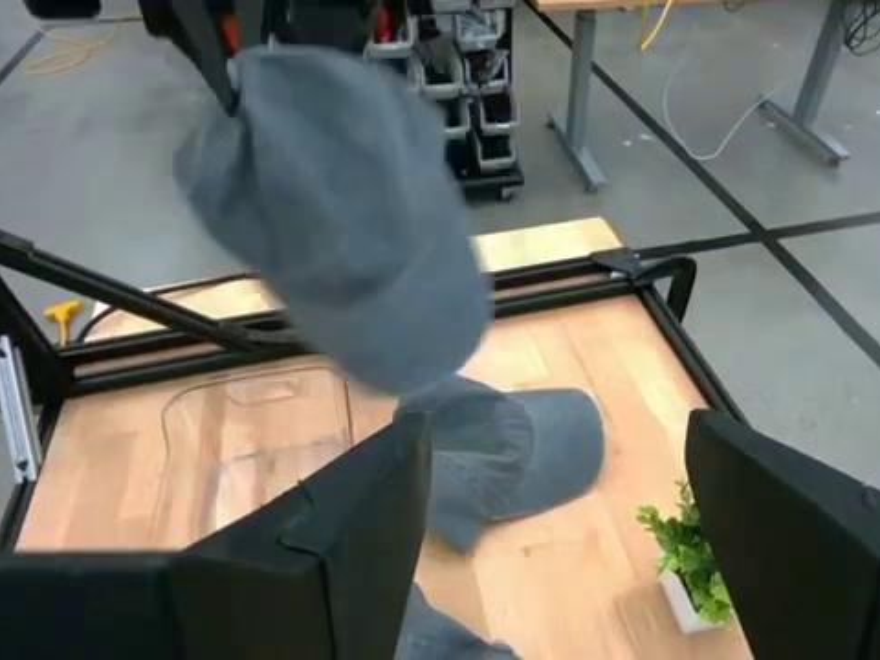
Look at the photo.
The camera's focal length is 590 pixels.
If the end effector should aim straight at the cloth at pixel <444, 631>, what in-plane move is needed? (in millimetres)
Answer: 53 mm to the left and 330 mm down.
gripper to the hat at pixel <318, 184>: go left or go right?
Answer: Left.
The hat at pixel <318, 184> relative to the end effector axis, up/down, as seen from the wrist camera? (in millimetres)
Answer: 19 mm up.
